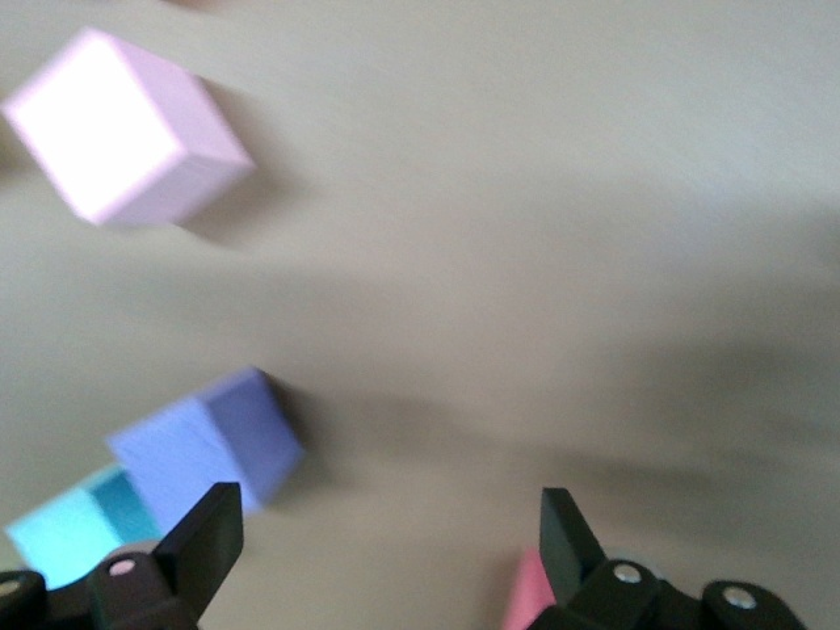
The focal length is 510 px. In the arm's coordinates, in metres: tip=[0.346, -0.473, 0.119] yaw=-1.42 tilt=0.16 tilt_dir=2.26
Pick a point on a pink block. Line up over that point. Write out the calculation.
Pink block: at (124, 130)
Where the gripper would land: (436, 393)
Gap right in the image: about -0.125 m
Gap up in the image: about 0.135 m
Image right, in the arm's axes = (cos(yaw), sin(yaw)) = (cos(-1.42), sin(-1.42)) = (0.150, -0.989)
Image up, in the arm's axes = (-sin(yaw), cos(yaw)) = (0.989, 0.150)
Move = gap right * image right + gap up * image up = -0.125 * (0.150, -0.989) + 0.135 * (0.989, 0.150) = (0.115, 0.144) m
Goal = tip + move = (0.346, -0.473) + (0.115, 0.144) = (0.461, -0.329) m
Length of the move = sqrt(0.115^2 + 0.144^2) = 0.184 m
Lined up to begin with (within 0.02 m)? 0.184 >= 0.02, so no
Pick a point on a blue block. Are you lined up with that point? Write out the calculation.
Blue block: at (226, 432)
Where the gripper would land: (436, 393)
Gap right in the image: about -0.096 m
Gap up in the image: about -0.005 m
Image right, in the arm's axes = (cos(yaw), sin(yaw)) = (cos(-1.42), sin(-1.42)) = (0.150, -0.989)
Image up, in the arm's axes = (-sin(yaw), cos(yaw)) = (0.989, 0.150)
Move = gap right * image right + gap up * image up = -0.096 * (0.150, -0.989) + (-0.005) * (0.989, 0.150) = (-0.019, 0.094) m
Goal = tip + move = (0.346, -0.473) + (-0.019, 0.094) = (0.327, -0.379) m
Length of the move = sqrt((-0.019)^2 + 0.094^2) = 0.096 m
Lined up (within 0.02 m)? 0.096 >= 0.02, so no
